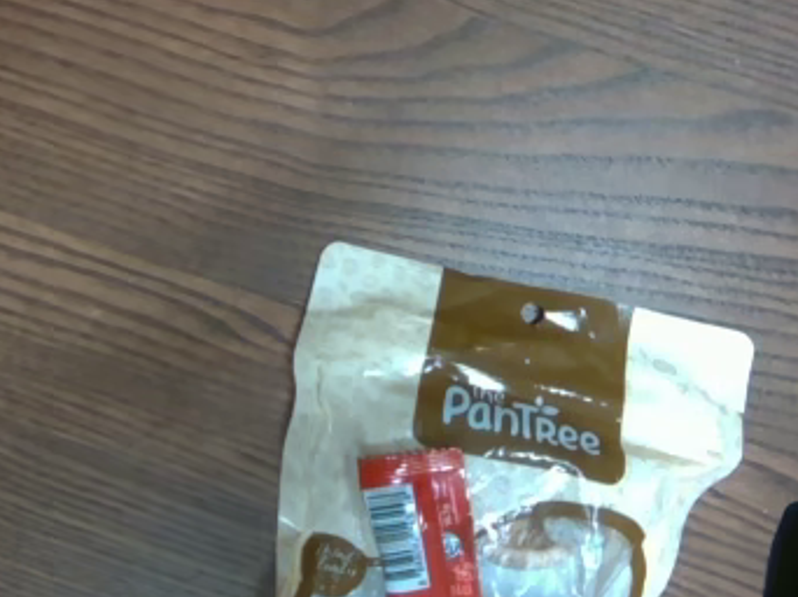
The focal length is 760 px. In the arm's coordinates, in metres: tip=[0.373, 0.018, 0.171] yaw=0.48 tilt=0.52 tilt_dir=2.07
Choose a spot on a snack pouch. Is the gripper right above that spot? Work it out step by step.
Snack pouch: at (577, 390)
Going straight down, the gripper lands at: (355, 411)
Offset right in the image ~ 0.075 m
Offset up in the image ~ 0.007 m
Image right, in the arm's axes = (cos(yaw), sin(yaw)) = (cos(0.48), sin(0.48)) = (0.887, 0.462)
Image up, in the arm's axes = (-sin(yaw), cos(yaw)) = (-0.462, 0.887)
Move = offset right * image right + offset up * image up = 0.075 * (0.887, 0.462) + 0.007 * (-0.462, 0.887) = (0.063, 0.041) m
Target = tip + move = (0.373, 0.018) + (0.063, 0.041) = (0.436, 0.059) m
Distance to move = sqrt(0.063**2 + 0.041**2) = 0.075 m
Lined up (within 0.02 m)? 0.075 >= 0.02, so no
